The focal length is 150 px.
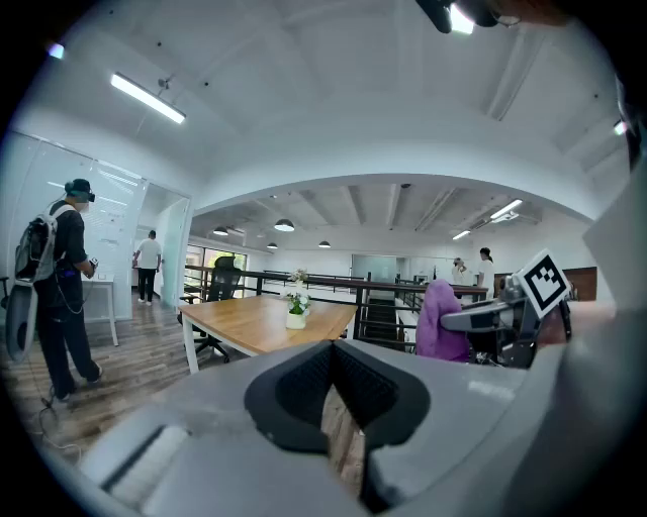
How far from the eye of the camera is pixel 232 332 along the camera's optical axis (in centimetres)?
58.4

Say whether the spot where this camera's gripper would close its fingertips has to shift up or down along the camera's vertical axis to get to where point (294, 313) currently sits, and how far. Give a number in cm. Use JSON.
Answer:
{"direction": "down", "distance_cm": 21.3}

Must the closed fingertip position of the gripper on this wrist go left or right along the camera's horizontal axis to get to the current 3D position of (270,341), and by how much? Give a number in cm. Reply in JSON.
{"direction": "left", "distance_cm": 24.2}

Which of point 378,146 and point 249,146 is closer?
point 378,146

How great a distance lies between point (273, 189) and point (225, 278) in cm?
133.1

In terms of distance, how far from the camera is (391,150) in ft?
4.717

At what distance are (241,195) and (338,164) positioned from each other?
1.554m

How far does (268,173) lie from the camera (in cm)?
195.9

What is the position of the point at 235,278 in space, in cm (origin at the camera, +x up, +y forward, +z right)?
(-21.5, 164.5, -109.6)

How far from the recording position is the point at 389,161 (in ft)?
4.702

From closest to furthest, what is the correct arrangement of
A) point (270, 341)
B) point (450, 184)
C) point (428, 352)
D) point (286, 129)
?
point (428, 352) < point (270, 341) < point (450, 184) < point (286, 129)

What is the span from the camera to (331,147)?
168.5 cm

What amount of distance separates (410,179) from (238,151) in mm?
3055

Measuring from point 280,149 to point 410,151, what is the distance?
180.3 centimetres

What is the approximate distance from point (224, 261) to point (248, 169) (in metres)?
1.586

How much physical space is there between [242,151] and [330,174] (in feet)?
6.738

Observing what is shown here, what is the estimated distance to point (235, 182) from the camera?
7.247ft

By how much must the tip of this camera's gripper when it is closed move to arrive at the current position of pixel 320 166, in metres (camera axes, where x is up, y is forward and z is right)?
(1.206, 1.578, -0.085)

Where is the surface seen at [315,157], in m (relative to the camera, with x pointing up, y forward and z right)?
(1.326, 1.732, -0.145)

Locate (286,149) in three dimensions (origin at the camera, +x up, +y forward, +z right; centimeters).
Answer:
(162.9, 191.9, -59.8)

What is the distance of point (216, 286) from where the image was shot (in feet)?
5.381

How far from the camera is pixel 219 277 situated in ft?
5.456

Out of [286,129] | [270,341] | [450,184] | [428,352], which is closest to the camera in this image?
[428,352]

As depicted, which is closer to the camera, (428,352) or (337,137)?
(428,352)

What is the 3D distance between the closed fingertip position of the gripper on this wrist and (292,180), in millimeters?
2043

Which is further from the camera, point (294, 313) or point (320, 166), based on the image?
point (320, 166)

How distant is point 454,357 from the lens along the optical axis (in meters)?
0.166
